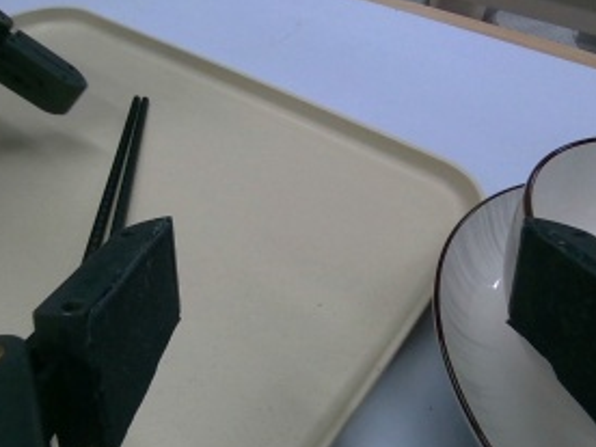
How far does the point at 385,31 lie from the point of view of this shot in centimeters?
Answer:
About 40.7 cm.
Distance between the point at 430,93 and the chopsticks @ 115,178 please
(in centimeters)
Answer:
About 21.7 cm.
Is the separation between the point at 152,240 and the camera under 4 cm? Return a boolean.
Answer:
False
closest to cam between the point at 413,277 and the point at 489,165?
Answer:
The point at 413,277.
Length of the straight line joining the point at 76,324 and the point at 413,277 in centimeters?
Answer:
About 15.9 cm.
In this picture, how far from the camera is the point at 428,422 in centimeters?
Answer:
About 15.9 cm.
